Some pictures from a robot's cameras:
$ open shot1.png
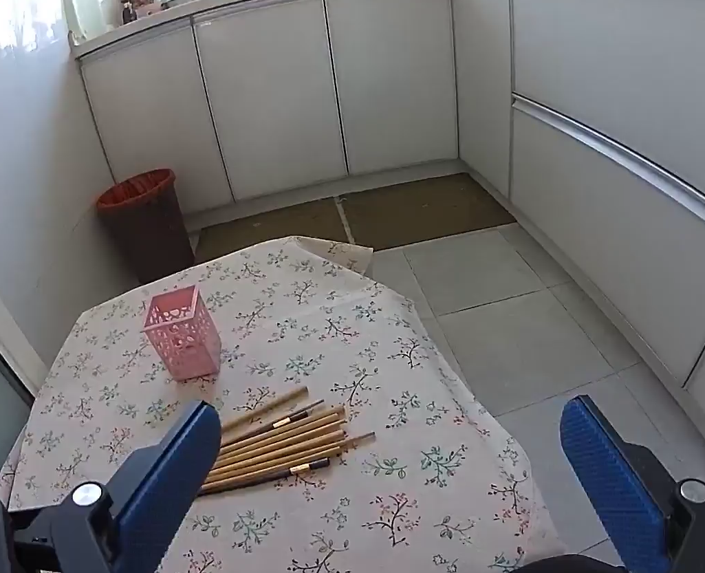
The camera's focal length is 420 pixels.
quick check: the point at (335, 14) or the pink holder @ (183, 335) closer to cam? The pink holder @ (183, 335) is nearer.
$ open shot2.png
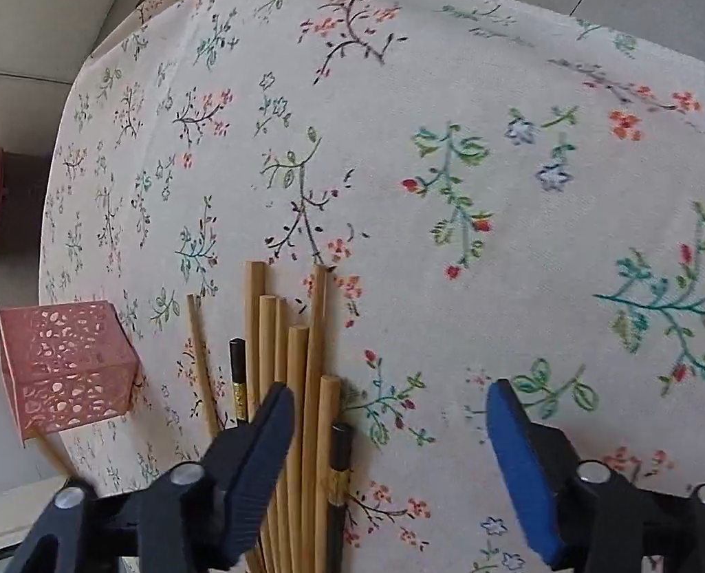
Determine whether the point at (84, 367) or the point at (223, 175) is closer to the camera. It looks like the point at (223, 175) is nearer.
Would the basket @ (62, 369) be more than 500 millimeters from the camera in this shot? No
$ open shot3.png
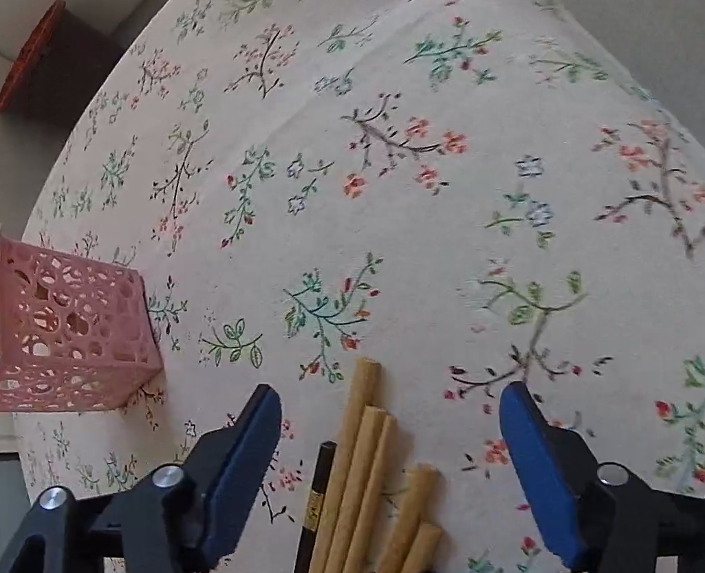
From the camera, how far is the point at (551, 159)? I'd say 136 millimeters.
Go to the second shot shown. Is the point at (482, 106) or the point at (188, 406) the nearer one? It's the point at (482, 106).
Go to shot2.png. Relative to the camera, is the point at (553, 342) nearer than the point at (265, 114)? Yes
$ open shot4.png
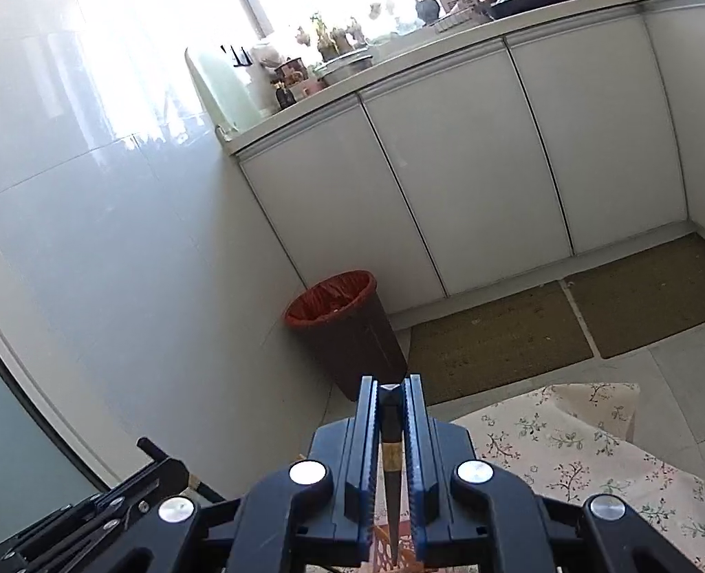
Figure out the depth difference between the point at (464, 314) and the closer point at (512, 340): The point at (464, 314) is farther by 210 millimeters.
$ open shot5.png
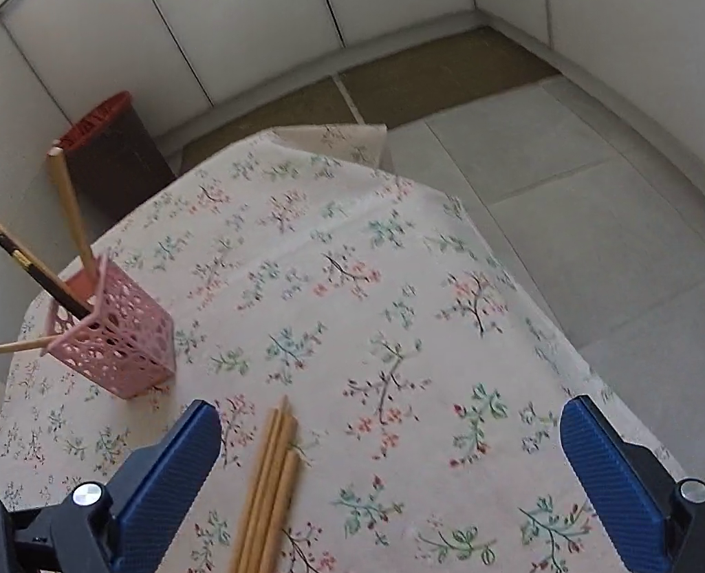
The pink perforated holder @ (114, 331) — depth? About 282 millimeters.
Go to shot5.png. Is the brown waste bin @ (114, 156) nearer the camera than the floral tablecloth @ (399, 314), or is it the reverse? The floral tablecloth is closer to the camera.
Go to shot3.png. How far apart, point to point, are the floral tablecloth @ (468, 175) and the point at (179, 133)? They're about 188 millimeters apart.
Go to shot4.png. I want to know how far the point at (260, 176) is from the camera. Around 1169 millimeters.
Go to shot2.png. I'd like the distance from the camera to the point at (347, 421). Roughly 171 millimeters from the viewpoint.
